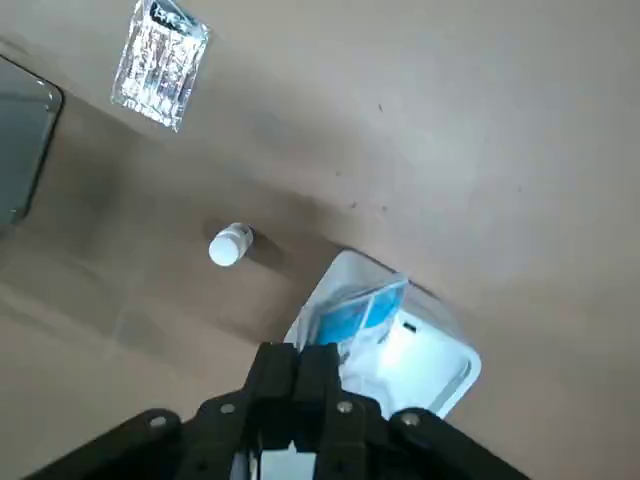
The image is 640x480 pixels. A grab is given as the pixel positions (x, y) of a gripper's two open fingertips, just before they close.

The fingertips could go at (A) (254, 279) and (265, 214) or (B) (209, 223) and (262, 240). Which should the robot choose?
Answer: B

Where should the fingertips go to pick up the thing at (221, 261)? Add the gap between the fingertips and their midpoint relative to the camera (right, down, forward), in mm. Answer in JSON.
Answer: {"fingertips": [[213, 225], [251, 259]], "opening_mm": 52, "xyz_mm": [-93, -2, 401]}

